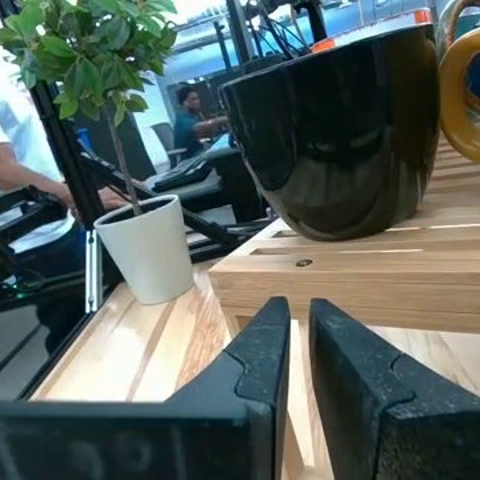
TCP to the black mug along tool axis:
4.0 in.
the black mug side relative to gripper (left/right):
Right.
